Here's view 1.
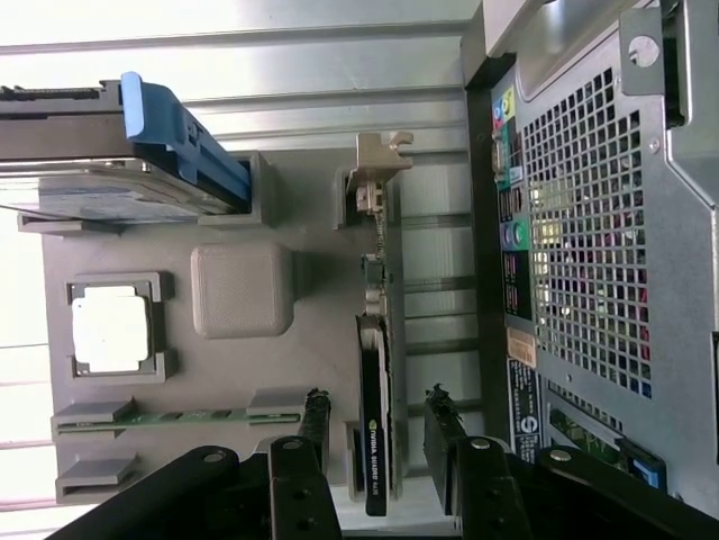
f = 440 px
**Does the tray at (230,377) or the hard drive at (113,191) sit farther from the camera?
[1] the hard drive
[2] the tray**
2

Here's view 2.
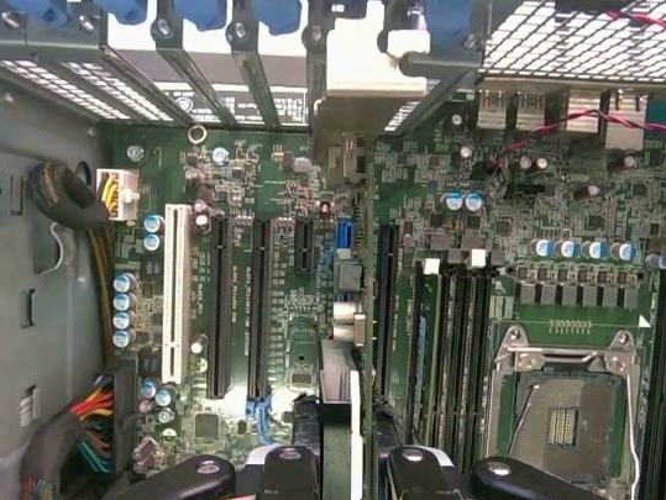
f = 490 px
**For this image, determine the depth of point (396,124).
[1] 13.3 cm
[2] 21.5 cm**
2

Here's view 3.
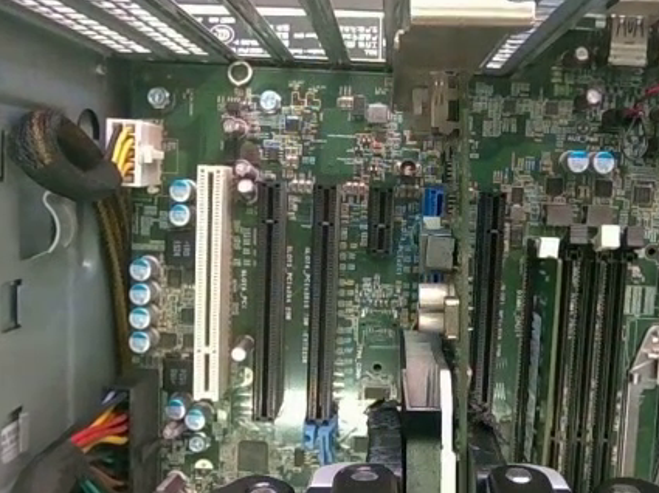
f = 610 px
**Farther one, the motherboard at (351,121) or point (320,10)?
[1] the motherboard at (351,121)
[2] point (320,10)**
1

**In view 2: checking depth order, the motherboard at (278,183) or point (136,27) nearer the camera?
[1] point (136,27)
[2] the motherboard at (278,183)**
1

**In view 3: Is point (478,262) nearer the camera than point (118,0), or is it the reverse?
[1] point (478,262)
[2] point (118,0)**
2

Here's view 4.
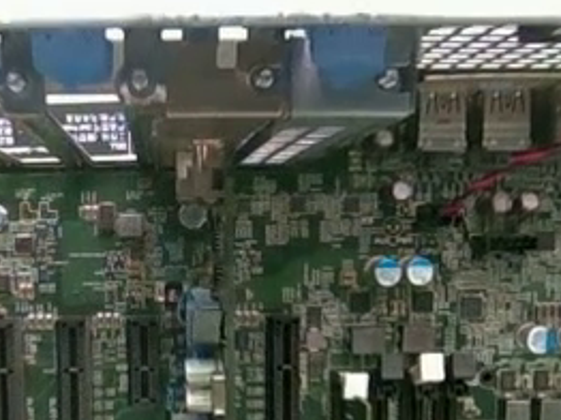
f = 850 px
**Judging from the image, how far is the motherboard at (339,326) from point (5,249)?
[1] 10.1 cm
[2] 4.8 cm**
1

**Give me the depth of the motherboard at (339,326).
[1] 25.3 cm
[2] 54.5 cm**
1

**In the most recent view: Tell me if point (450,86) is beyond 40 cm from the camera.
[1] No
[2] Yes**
1

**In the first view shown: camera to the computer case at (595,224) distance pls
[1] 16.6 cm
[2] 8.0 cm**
1

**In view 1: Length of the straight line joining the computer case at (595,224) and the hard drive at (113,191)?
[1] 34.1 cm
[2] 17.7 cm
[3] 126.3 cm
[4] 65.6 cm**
2

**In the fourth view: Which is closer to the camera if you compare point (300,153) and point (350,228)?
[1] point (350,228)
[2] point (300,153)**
2

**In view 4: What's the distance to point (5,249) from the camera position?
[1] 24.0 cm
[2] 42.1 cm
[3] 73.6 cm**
1

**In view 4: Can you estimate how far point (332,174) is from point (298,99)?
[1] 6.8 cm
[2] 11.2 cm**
2

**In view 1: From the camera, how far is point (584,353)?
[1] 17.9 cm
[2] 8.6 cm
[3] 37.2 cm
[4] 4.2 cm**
1

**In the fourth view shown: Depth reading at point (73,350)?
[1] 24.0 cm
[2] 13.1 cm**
1

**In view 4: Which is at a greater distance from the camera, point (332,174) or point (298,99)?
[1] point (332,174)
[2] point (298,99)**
1

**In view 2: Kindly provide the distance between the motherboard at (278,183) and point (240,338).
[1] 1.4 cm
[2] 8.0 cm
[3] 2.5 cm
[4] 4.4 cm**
2

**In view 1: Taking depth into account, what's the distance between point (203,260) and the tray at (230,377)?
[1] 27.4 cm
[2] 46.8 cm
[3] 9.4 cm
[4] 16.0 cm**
4

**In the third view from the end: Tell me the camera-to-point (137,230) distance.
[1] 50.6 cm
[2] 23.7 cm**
2

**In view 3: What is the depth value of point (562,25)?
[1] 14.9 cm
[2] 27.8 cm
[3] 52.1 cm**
1

